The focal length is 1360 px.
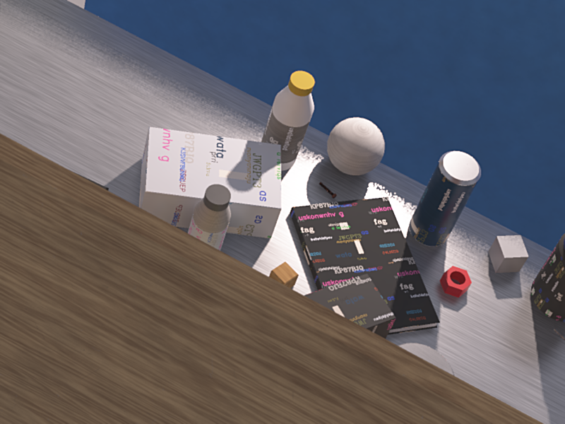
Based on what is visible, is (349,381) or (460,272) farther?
(460,272)

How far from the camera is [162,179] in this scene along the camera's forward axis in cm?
161.8

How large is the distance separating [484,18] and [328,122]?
1.276ft

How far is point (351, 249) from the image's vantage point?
168.0 centimetres

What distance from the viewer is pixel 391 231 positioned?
5.615 feet

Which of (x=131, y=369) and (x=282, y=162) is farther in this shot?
(x=282, y=162)

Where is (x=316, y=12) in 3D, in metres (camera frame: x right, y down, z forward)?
(0.054, -0.316, 2.151)

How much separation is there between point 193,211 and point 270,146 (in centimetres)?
13.5

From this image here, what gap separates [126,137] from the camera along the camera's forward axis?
1.73 meters

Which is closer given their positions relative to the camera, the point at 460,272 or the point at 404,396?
the point at 404,396

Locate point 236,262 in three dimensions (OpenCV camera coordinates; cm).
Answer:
(-3.2, 3.5, 95.0)

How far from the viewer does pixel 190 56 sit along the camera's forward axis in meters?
2.34

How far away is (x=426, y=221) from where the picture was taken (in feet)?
5.54

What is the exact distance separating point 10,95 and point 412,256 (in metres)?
0.55

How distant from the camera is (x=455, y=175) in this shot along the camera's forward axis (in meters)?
1.63

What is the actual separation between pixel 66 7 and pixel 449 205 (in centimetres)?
59.4

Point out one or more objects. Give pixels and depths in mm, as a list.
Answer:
- cube (284,275): 1618 mm
- can (444,198): 1648 mm

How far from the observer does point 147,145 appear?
165.3 centimetres
